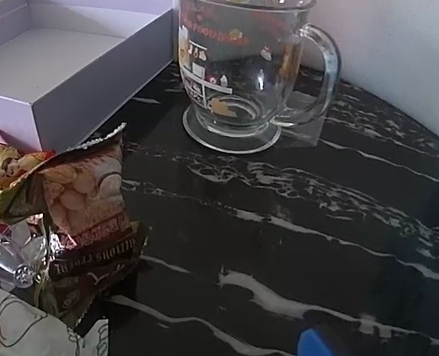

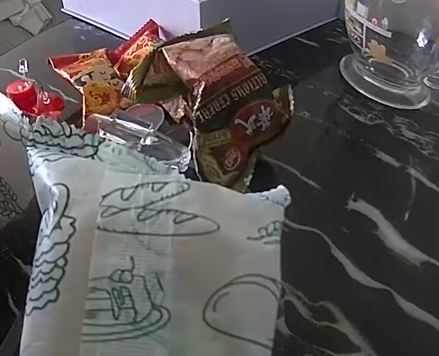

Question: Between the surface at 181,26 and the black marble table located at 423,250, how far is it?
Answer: 21.1 centimeters

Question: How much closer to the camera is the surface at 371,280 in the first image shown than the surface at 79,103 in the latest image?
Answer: 3.7 centimeters

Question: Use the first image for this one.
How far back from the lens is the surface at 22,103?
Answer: 21.7 centimeters

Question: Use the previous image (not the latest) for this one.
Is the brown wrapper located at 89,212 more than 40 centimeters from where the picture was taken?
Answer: No

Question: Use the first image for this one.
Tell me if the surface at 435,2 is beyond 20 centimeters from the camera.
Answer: Yes

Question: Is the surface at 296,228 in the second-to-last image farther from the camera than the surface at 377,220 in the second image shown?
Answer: Yes

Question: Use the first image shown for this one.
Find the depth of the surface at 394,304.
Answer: 20.9 centimeters

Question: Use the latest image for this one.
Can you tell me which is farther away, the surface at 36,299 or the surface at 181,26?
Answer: The surface at 181,26

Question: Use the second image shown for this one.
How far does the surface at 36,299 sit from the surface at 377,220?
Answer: 17.0 centimeters

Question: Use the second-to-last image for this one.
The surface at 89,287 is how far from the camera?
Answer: 17.6 centimeters

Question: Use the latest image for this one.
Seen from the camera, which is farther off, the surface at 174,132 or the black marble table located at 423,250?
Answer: The surface at 174,132

